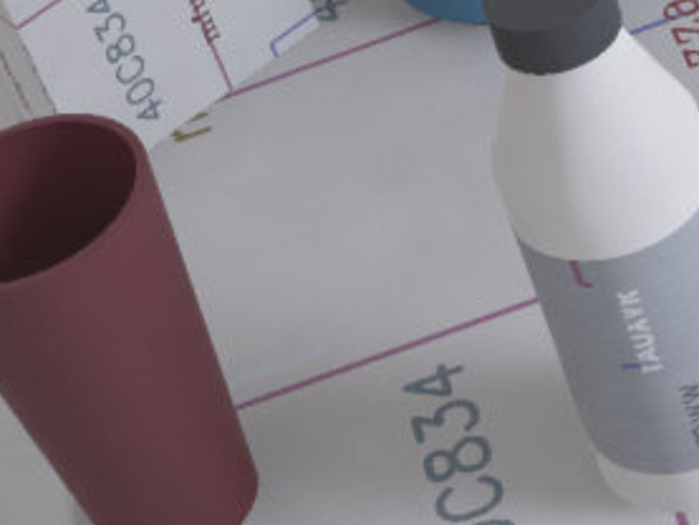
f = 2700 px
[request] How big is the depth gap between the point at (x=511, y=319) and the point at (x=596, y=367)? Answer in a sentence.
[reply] Along the optical axis, the point at (x=511, y=319) is offset behind the point at (x=596, y=367) by 10.2 cm.
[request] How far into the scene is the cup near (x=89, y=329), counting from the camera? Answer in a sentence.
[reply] The distance from the camera to the cup near (x=89, y=329) is 66.8 cm.
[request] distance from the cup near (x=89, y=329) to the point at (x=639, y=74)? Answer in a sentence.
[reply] The real-world distance between the cup near (x=89, y=329) and the point at (x=639, y=74) is approximately 15.2 cm.
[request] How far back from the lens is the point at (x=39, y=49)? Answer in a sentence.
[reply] In camera coordinates, the point at (x=39, y=49) has a depth of 83.2 cm.
